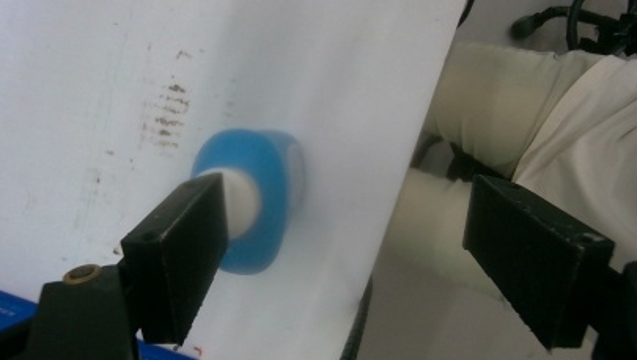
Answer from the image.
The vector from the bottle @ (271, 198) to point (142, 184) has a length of 22.9 centimetres.
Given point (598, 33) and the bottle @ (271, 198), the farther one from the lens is point (598, 33).
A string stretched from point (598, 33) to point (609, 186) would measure 74.9 centimetres.
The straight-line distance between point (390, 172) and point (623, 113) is 28.5 centimetres.
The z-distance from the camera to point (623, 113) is 38.7 centimetres.
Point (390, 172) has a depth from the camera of 33.2 centimetres.
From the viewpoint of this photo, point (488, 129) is 47.8 centimetres away.
